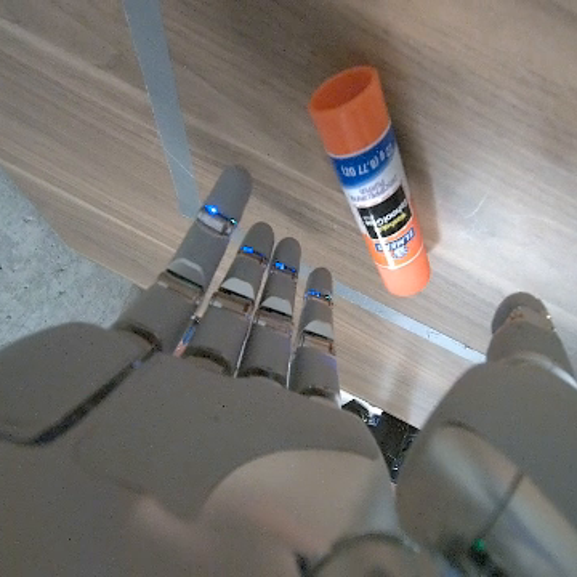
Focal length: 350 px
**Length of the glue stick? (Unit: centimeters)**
10.2

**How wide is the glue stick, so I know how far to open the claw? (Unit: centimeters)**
2.5

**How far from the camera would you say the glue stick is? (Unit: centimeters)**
13.7

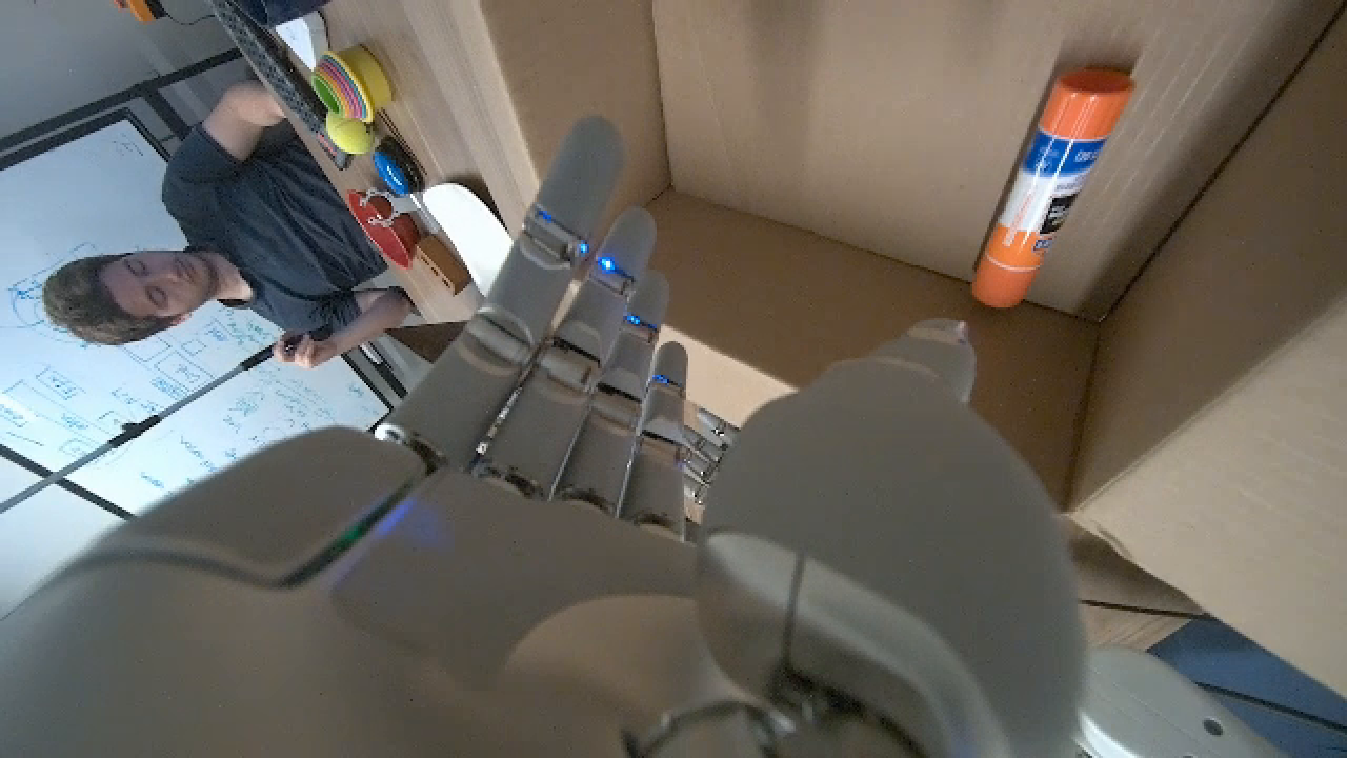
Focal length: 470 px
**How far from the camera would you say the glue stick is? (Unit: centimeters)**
21.6

